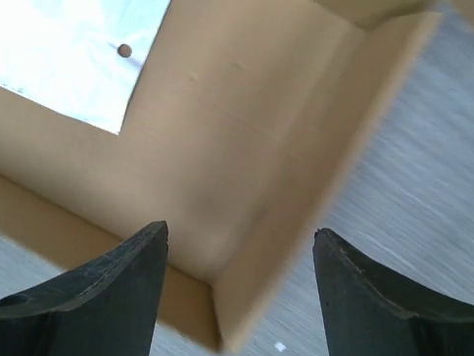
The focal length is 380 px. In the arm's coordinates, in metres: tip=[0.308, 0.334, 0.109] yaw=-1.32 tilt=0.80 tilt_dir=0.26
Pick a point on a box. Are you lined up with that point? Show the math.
Box: at (255, 178)
Spot straight below the gripper: (243, 207)
Error right in the picture ≈ 0.006 m
Error up in the picture ≈ 0.017 m
Picture right, in the arm's axes = (cos(yaw), sin(yaw)) = (cos(-1.32), sin(-1.32)) = (0.248, -0.969)
Picture up, in the arm's axes = (-sin(yaw), cos(yaw)) = (0.969, 0.248)
Move = error right * picture right + error up * picture up = 0.006 * (0.248, -0.969) + 0.017 * (0.969, 0.248) = (0.018, -0.002) m
New position = tip + move = (0.308, 0.334) + (0.018, -0.002) = (0.326, 0.332) m
Length of the move = sqrt(0.018^2 + (-0.002)^2) = 0.018 m
Lined up (within 0.02 m)? 0.018 < 0.02, so yes
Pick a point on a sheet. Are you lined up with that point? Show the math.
Sheet: at (59, 36)
Spot straight below the gripper: (243, 207)
Error right in the picture ≈ -0.106 m
Error up in the picture ≈ 0.098 m
Picture right, in the arm's axes = (cos(yaw), sin(yaw)) = (cos(-1.32), sin(-1.32)) = (0.248, -0.969)
Picture up, in the arm's axes = (-sin(yaw), cos(yaw)) = (0.969, 0.248)
Move = error right * picture right + error up * picture up = -0.106 * (0.248, -0.969) + 0.098 * (0.969, 0.248) = (0.069, 0.127) m
New position = tip + move = (0.308, 0.334) + (0.069, 0.127) = (0.377, 0.461) m
Length of the move = sqrt(0.069^2 + 0.127^2) = 0.145 m
Lined up (within 0.02 m)? 0.145 >= 0.02, so no
